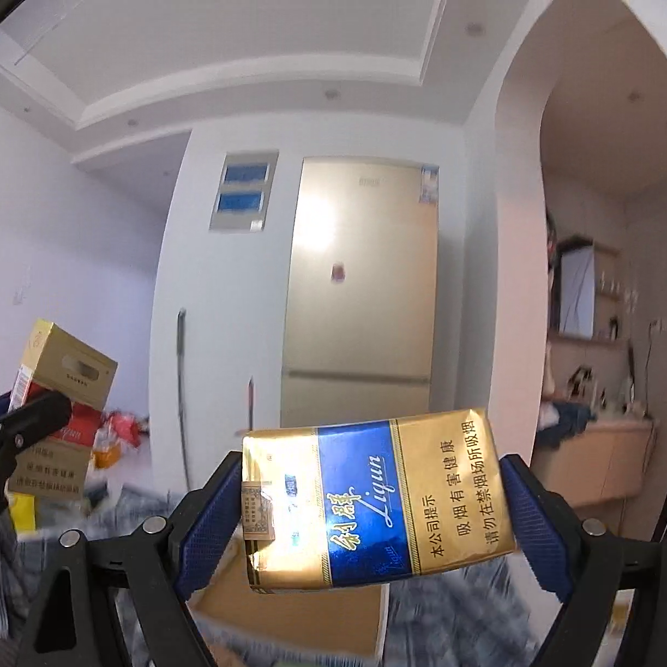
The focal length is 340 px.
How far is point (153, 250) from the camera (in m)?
2.939
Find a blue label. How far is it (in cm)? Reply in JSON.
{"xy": [367, 538], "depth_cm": 9.2}
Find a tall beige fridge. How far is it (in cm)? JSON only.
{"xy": [361, 291], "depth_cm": 112.7}
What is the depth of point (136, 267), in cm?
273.6
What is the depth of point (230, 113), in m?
1.517
